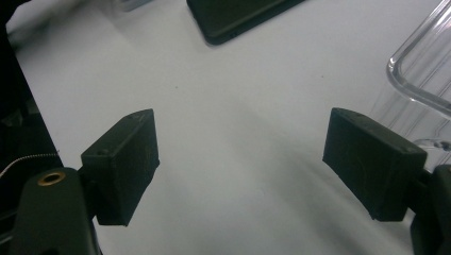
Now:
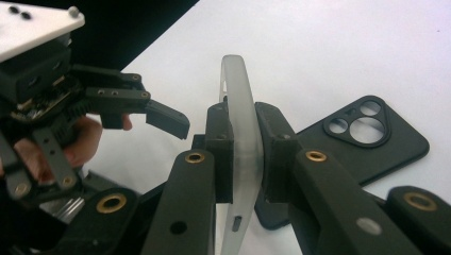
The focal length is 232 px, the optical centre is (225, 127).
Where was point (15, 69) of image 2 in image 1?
out of view
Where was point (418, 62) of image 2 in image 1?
out of view
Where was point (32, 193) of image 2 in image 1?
out of view
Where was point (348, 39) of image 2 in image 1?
out of view
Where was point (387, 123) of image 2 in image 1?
out of view
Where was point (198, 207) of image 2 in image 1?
on the gripper
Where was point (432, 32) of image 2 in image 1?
out of view
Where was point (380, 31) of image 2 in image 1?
out of view
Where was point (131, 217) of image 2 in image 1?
on the gripper
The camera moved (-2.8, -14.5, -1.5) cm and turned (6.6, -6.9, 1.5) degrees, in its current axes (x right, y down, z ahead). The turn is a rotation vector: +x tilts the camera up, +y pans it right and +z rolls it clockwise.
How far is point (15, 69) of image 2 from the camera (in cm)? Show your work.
Same point in image 1: out of view, so can't triangulate
Estimated depth ≈ 14.3 cm
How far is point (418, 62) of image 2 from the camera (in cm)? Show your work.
Same point in image 1: out of view, so can't triangulate
Estimated depth ≈ 24.6 cm
